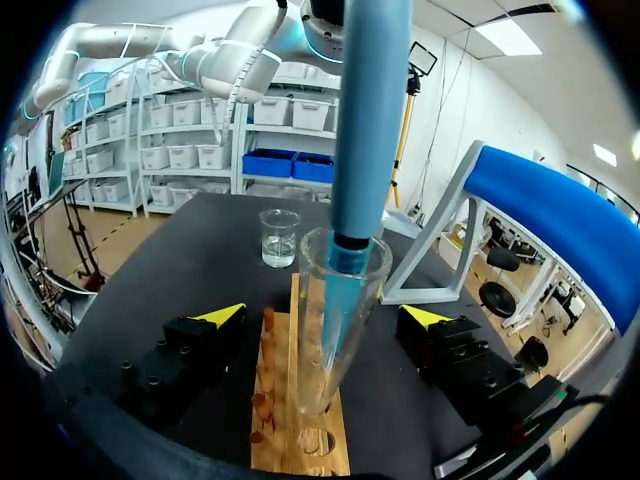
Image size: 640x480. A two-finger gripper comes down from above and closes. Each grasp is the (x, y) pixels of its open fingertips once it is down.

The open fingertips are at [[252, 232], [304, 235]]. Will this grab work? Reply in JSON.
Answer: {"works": true}

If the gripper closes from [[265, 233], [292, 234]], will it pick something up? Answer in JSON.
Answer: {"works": false, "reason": "too_narrow"}

